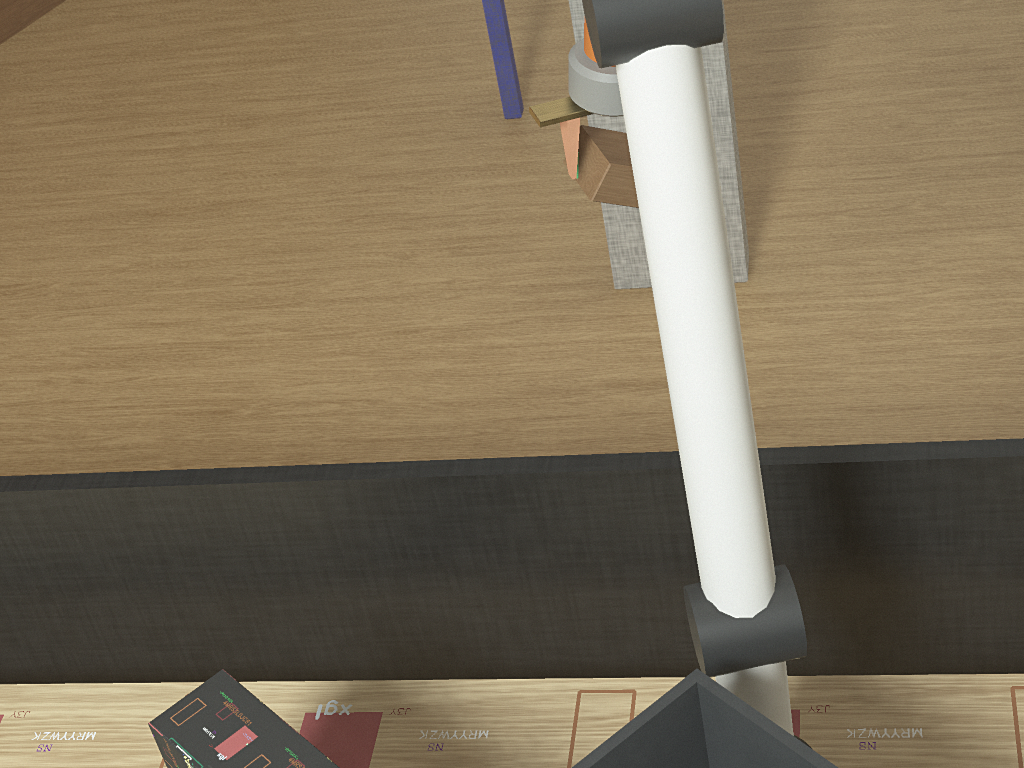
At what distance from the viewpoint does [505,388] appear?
2.719m

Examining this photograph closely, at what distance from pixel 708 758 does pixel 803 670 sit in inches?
14.66

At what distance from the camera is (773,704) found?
1181 millimetres

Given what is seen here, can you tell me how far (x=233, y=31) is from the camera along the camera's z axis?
3.883 meters

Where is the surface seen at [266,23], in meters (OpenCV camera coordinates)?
(-0.538, -0.790, 3.887)

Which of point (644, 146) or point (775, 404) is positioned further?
point (775, 404)

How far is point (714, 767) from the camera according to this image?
1124 millimetres

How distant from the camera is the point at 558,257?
297.7 centimetres

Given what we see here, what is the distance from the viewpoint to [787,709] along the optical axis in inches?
47.21

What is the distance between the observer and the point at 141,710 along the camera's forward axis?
1448 mm

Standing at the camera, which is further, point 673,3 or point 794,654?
point 794,654

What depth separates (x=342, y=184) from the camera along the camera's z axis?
328.6 centimetres

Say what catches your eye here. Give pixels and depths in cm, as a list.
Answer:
- block [605, 167]: 138.3 cm

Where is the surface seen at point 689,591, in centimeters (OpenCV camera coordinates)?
(11.5, 13.4, 115.0)

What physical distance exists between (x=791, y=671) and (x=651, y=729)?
438 millimetres

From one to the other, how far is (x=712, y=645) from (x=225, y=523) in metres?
0.493

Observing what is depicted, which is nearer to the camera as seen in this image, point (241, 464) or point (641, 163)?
point (641, 163)

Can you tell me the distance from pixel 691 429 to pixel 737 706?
16.8cm
